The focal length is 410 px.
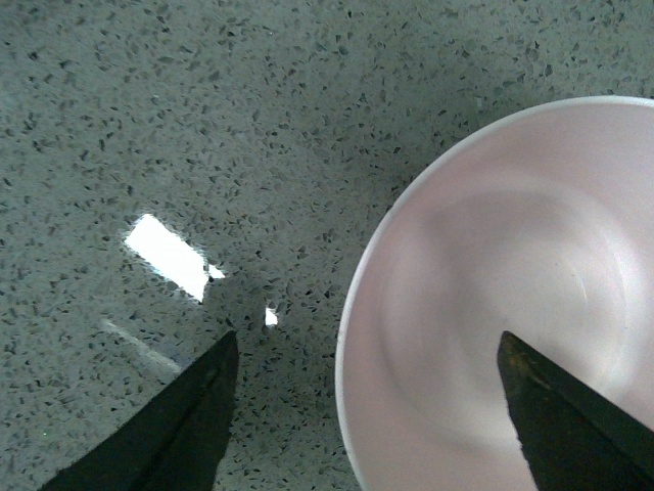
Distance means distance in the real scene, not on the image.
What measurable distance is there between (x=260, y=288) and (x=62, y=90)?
84 millimetres

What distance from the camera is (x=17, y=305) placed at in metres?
0.124

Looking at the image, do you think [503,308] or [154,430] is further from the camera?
[503,308]

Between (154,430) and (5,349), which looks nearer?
(154,430)

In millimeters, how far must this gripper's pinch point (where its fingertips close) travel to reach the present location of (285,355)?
37

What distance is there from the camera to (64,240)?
4.86 inches

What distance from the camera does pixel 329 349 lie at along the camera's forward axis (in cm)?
13.0

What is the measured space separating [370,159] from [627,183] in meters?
0.073

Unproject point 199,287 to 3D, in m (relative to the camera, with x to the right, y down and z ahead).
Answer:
(-0.040, 0.012, 0.126)

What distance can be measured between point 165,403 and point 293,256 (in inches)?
2.44

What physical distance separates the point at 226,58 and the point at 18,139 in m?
0.067

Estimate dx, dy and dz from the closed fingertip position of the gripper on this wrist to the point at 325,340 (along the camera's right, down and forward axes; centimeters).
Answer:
(-0.9, 0.6, 2.9)

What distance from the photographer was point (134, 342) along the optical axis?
4.97 inches

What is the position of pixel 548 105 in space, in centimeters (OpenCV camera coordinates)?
(4.4, -2.9, 8.0)

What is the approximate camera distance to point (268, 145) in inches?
4.88

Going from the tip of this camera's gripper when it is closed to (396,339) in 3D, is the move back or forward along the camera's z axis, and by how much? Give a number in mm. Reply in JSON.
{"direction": "forward", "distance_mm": 28}

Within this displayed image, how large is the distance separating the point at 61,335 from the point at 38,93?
0.240 feet

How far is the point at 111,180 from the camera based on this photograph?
0.123 metres

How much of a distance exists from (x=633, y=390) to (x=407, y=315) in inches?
3.14

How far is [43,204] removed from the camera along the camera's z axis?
0.402 feet

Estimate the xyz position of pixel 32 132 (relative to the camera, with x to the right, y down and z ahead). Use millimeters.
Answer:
(-89, -35, 121)

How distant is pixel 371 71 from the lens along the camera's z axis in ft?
0.406

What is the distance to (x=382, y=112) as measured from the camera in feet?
0.409

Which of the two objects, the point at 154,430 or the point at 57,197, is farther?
the point at 57,197

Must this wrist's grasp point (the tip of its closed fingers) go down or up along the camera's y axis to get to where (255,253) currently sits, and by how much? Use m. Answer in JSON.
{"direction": "up", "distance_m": 0.022}
